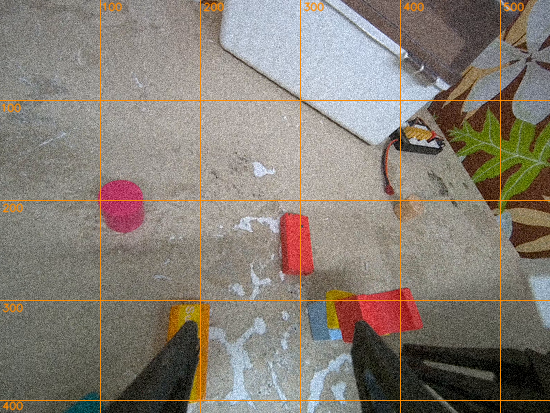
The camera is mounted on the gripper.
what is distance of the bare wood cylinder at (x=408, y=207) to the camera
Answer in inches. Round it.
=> 13 inches.
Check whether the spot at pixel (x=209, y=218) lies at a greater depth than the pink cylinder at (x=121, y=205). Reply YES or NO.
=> YES.
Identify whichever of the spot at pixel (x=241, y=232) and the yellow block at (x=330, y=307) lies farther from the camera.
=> The spot at pixel (x=241, y=232).
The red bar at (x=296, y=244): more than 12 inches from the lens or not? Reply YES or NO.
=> NO.
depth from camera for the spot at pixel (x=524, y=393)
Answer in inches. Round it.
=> 5 inches.
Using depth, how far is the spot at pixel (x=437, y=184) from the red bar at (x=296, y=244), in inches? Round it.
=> 15 inches.
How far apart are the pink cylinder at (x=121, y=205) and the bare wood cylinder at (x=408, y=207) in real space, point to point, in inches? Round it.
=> 14 inches.
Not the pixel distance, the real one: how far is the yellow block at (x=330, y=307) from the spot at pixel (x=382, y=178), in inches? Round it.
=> 10 inches.
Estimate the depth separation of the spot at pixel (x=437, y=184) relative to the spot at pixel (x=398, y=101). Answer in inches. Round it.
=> 5 inches.
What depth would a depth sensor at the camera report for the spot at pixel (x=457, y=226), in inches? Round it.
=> 17 inches.
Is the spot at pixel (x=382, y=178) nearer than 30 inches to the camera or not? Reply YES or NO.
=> YES.
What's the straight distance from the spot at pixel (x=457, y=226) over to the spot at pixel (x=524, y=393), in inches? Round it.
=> 13 inches.
